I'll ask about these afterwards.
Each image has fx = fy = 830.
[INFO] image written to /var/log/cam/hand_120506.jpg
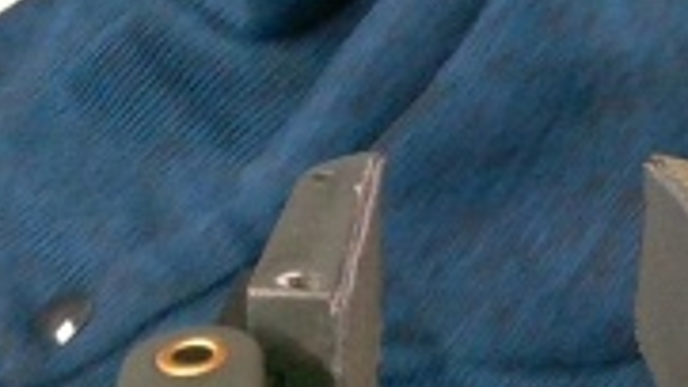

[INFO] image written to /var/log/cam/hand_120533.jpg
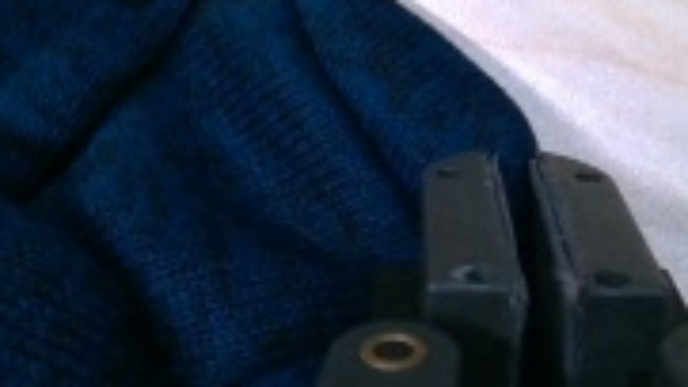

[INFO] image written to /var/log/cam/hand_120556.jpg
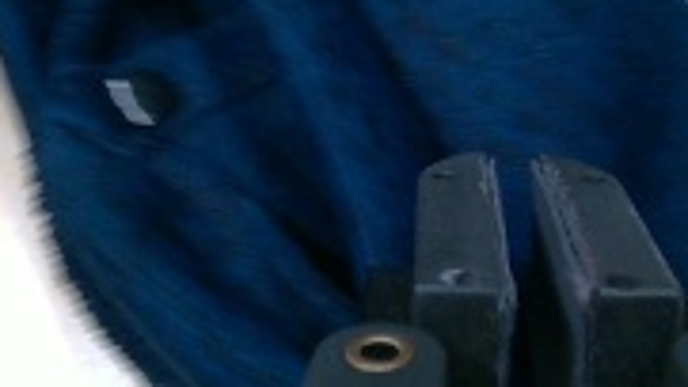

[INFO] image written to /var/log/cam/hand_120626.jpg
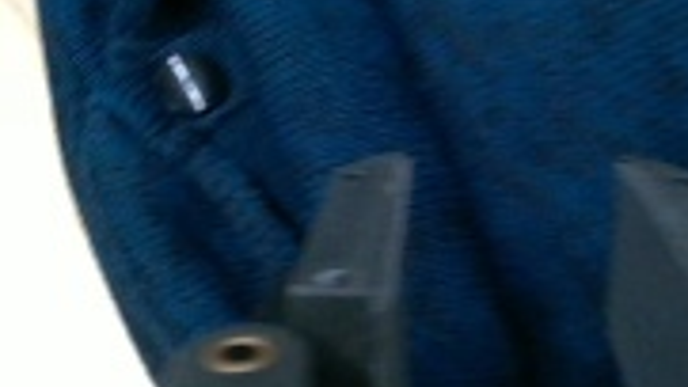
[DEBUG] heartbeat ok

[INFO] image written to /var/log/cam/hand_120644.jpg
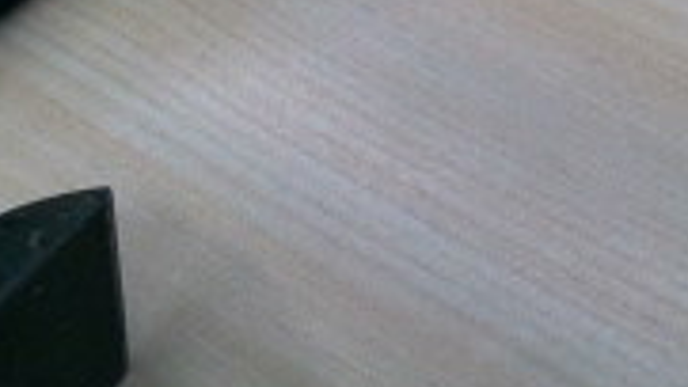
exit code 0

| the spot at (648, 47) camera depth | 11 centimeters |
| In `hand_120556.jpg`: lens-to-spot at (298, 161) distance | 12 centimeters |
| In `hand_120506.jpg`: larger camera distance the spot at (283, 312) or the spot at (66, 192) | the spot at (66, 192) |
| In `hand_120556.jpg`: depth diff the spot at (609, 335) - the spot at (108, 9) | -8 centimeters |
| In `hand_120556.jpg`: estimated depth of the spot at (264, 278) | 11 centimeters |
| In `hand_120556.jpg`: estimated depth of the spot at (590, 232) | 8 centimeters |
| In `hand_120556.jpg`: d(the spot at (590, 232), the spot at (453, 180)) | 2 centimeters |
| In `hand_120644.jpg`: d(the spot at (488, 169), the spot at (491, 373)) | 3 centimeters |
